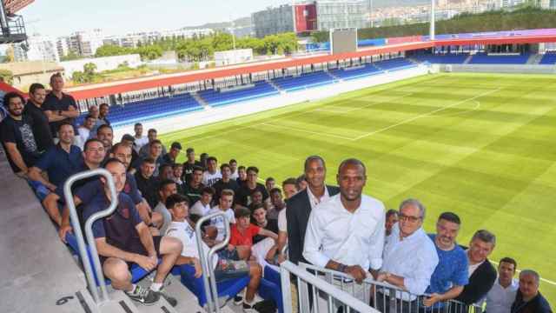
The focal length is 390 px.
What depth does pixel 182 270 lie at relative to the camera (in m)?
4.93

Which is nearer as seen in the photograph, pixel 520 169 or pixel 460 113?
pixel 520 169

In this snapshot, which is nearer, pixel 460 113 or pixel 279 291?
pixel 279 291

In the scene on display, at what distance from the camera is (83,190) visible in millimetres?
4262

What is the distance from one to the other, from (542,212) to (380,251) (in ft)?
34.8

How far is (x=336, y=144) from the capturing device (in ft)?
70.1

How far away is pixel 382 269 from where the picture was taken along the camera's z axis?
414 cm

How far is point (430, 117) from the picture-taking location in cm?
2573

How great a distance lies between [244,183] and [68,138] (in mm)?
4673

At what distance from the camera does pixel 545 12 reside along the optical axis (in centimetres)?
5819

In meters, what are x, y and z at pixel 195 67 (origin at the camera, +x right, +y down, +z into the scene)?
(-13.62, -14.62, 64.25)

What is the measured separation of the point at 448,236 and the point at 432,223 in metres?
8.04

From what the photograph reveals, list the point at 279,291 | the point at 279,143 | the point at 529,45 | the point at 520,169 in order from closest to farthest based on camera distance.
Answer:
the point at 279,291 → the point at 520,169 → the point at 279,143 → the point at 529,45

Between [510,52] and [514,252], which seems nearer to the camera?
[514,252]

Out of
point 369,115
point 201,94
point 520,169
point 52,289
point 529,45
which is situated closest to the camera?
point 52,289

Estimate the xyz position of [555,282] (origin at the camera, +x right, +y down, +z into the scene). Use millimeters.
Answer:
(6096, 2757, 8594)

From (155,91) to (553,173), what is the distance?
3052 centimetres

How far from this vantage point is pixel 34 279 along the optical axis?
3.40 metres

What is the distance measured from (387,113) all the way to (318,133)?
23.0 ft

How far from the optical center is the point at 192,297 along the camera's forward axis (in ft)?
14.7

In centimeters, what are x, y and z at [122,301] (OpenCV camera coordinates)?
(-135, 126, 340)

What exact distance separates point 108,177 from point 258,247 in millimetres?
3439

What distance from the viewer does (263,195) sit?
930 centimetres
